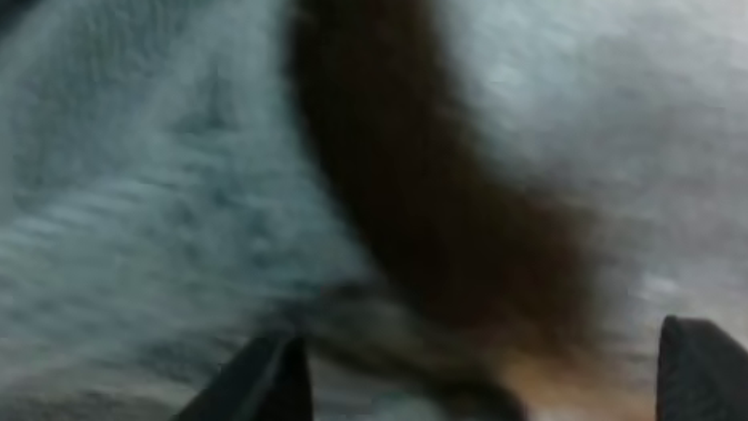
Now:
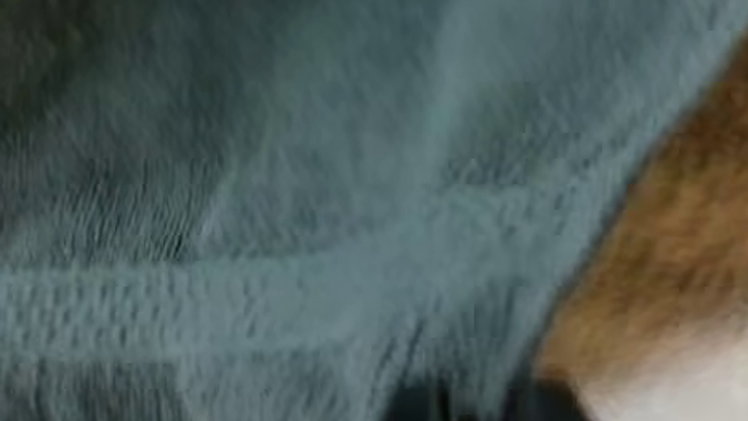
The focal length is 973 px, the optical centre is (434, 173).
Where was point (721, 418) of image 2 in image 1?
out of view
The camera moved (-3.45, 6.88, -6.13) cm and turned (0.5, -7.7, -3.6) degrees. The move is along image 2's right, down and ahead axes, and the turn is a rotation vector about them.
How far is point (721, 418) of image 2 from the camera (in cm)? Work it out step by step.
In image 1: out of view, so can't triangulate
Depth by eye ~ 23.0 cm
